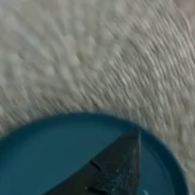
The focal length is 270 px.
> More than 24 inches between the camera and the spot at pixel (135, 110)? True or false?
False.
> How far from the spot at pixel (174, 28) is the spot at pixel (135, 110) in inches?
3.4
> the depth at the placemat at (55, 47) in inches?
9.7
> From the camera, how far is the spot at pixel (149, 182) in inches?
10.1
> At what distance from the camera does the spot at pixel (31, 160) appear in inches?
10.0
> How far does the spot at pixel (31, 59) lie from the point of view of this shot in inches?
9.7
